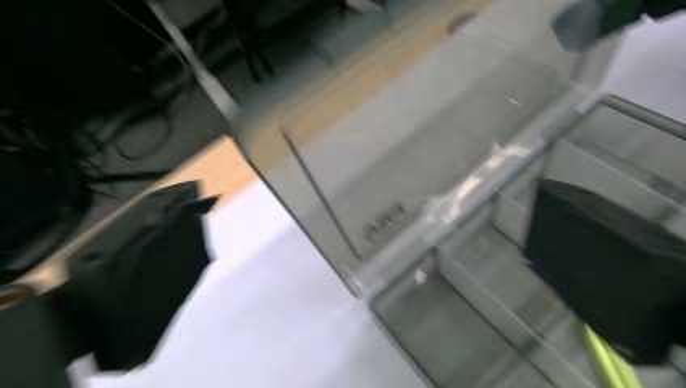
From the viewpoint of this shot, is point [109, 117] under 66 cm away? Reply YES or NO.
NO.
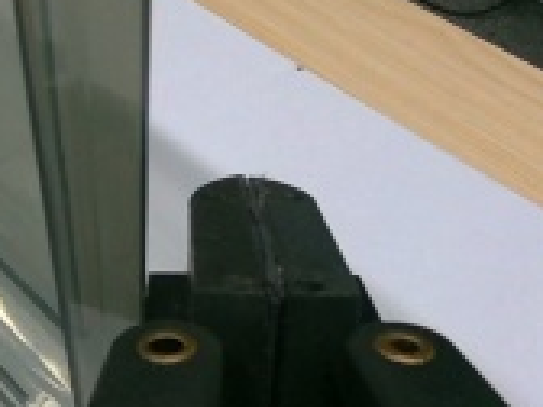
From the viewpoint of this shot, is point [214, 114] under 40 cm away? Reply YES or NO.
YES.
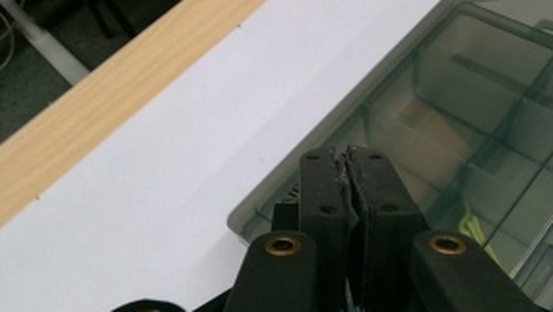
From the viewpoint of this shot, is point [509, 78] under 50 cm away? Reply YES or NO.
YES.
